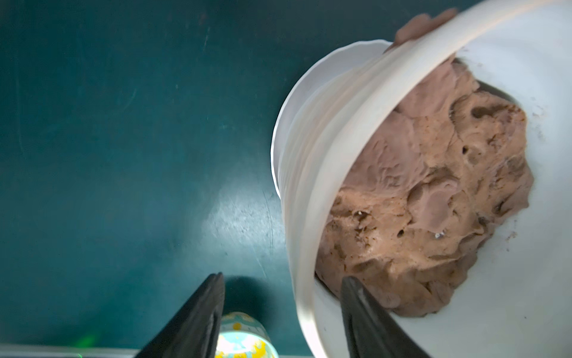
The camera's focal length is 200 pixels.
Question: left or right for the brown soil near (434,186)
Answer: right

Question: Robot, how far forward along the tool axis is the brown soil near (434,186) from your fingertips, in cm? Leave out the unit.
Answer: 5.2

